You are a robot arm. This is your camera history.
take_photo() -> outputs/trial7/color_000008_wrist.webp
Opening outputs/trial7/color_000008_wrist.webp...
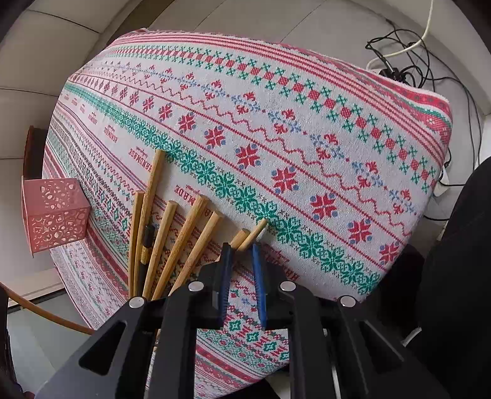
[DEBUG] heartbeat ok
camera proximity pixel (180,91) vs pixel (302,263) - Pixel (302,263)
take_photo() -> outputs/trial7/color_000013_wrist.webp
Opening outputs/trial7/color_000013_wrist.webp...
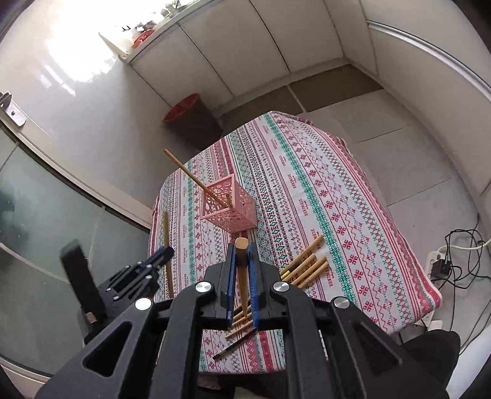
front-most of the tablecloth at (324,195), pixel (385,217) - Pixel (385,217)
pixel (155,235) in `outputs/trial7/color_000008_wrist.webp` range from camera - 15.4 cm
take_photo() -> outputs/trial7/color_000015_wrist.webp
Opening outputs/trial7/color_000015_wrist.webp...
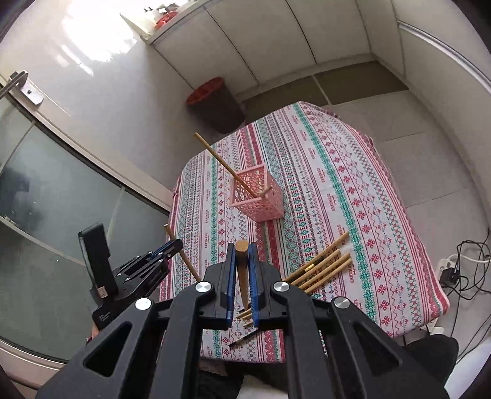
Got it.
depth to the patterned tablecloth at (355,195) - 33.7 cm
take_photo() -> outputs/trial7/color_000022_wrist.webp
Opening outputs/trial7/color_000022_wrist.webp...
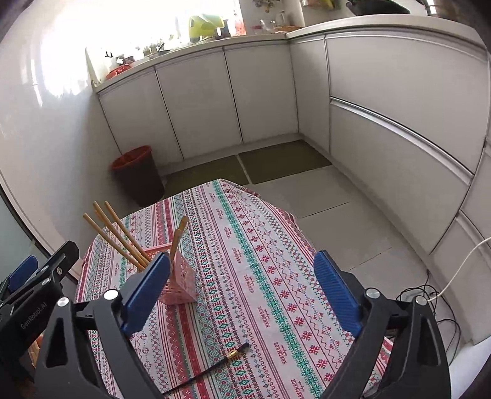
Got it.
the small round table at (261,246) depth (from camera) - 39.2 cm
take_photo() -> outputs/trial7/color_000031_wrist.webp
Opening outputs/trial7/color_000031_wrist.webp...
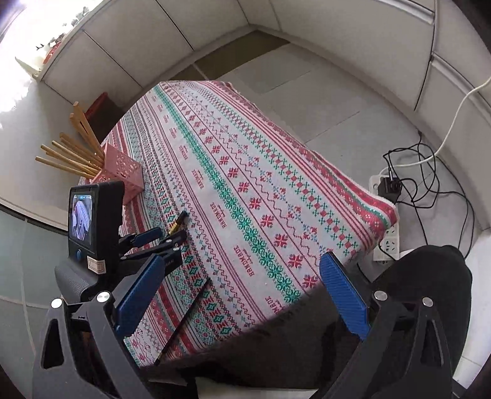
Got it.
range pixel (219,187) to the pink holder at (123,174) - 18.1 cm
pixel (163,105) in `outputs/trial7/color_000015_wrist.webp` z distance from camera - 84.8 cm
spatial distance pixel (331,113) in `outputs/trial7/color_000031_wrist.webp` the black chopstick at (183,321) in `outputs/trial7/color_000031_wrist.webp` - 65.8 cm
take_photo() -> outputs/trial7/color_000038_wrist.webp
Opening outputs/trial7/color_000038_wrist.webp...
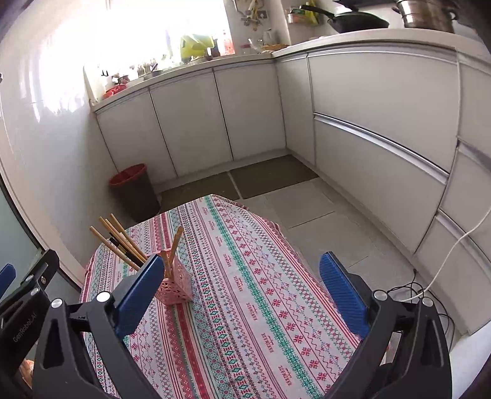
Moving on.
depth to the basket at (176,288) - 31.7 cm
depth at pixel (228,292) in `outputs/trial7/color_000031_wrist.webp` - 21.1 cm
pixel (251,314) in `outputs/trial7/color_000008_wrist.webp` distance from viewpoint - 13.0 cm
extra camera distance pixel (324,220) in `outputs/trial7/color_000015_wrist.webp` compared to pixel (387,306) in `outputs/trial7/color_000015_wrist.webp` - 13.6 cm
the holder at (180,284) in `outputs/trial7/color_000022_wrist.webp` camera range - 26.9 cm
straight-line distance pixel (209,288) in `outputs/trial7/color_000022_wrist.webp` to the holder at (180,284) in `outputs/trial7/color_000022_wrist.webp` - 8.1 cm
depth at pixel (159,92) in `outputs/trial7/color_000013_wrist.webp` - 104.2 cm
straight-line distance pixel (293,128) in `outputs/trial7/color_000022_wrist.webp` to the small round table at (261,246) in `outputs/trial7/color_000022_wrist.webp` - 107.4 cm
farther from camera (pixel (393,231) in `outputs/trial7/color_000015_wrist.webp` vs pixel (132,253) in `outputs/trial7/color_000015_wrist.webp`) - Pixel (132,253) in `outputs/trial7/color_000015_wrist.webp`
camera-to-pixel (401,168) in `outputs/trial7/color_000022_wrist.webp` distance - 49.3 cm
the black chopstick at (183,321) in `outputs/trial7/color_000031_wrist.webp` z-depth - 21.5 cm
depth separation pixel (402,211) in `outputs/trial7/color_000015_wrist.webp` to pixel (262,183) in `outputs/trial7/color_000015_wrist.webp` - 13.0 cm
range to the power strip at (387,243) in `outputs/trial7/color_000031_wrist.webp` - 34.3 cm
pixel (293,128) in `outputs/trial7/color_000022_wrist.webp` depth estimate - 124.0 cm
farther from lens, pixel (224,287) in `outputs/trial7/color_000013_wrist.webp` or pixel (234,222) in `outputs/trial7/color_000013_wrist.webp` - Pixel (234,222) in `outputs/trial7/color_000013_wrist.webp`
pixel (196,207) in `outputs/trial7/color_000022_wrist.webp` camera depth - 51.8 cm
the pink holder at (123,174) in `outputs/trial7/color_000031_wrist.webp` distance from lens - 28.9 cm
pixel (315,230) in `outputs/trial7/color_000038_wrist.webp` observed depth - 78.9 cm
